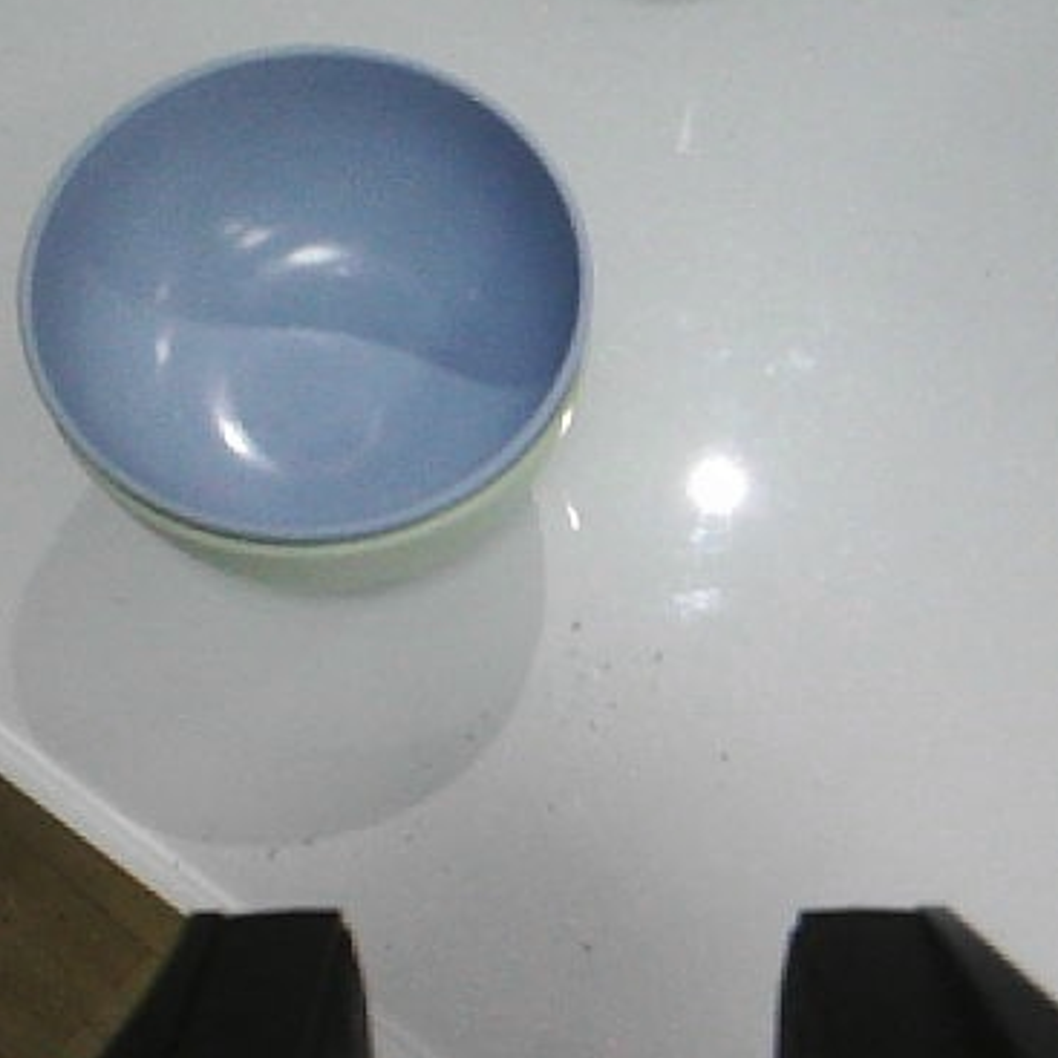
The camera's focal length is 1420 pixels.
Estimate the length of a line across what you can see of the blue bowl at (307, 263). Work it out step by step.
Real span ≈ 13.3 cm
Opposite edges: (21, 299), (586, 299)
Span in the image = 586 - 21 = 565 px
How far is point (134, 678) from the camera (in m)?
0.372
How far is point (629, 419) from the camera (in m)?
0.410
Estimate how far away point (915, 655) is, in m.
0.377
